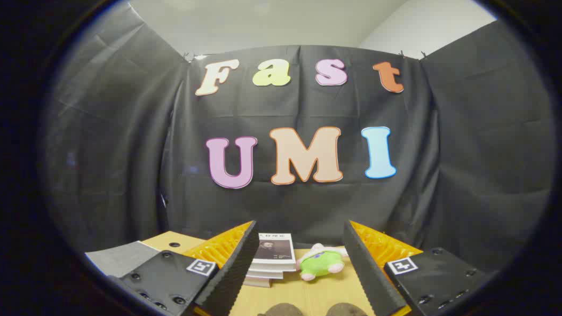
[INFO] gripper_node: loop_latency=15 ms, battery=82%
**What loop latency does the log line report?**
15 ms

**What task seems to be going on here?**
Possibly picking up tabletop items

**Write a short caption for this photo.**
Gripper view of a table and black backdrop

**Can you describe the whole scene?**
A fisheye view looks past two gripper fingers with yellow-orange parts and square markers toward a light wooden table. A small green and white plush toy and a stack of books or papers sit on the table. Behind them hangs a black cloth with colourful letters spelling "Fast UMI".

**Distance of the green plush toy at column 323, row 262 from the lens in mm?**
421 millimetres.

